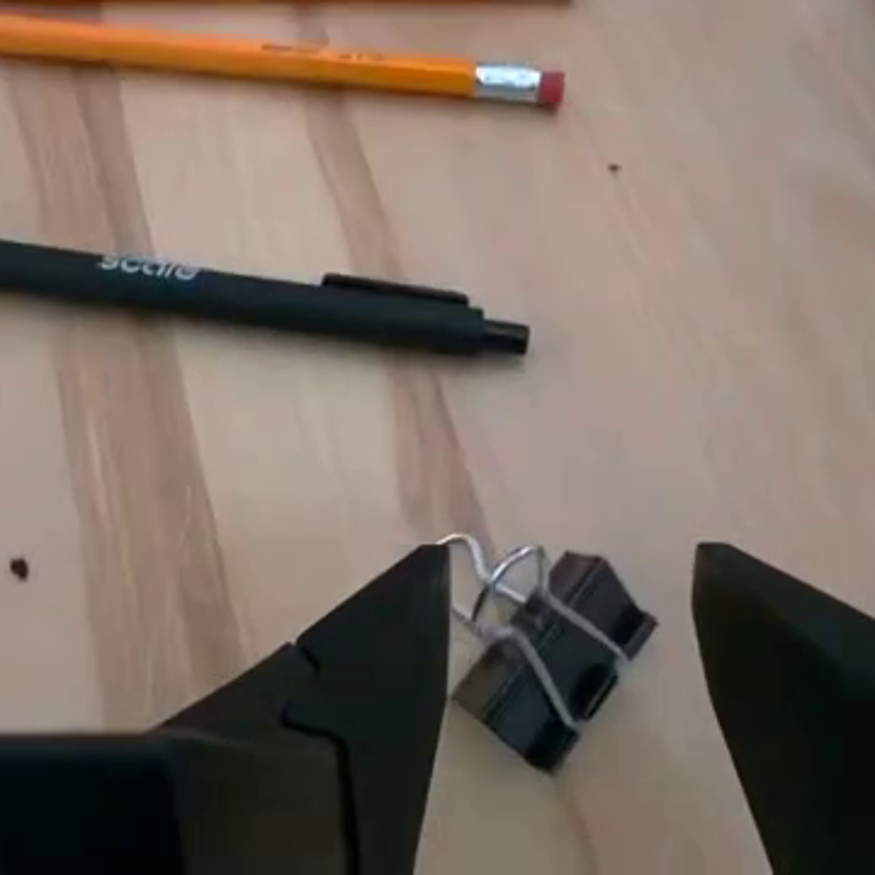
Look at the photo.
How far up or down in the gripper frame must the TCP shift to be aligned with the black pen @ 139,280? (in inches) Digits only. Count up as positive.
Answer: 1.3
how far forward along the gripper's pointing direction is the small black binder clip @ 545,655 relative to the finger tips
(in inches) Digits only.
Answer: 0.5
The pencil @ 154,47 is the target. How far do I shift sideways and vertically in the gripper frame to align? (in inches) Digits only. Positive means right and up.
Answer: [-3.4, 3.0]
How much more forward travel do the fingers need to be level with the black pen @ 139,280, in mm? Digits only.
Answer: 54
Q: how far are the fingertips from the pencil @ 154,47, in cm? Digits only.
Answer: 14.9
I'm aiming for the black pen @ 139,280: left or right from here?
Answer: left
